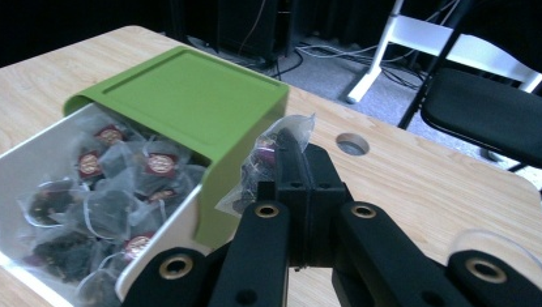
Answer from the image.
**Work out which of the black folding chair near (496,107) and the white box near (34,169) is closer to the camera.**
It looks like the white box is nearer.

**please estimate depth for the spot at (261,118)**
I'd say 23.5 centimetres.

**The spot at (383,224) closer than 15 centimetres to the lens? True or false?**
True.

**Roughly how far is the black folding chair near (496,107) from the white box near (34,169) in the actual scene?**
Roughly 109.7 centimetres in a straight line.

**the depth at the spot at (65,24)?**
Looks like 100.3 centimetres.

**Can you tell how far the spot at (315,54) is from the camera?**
Looks like 197.9 centimetres.

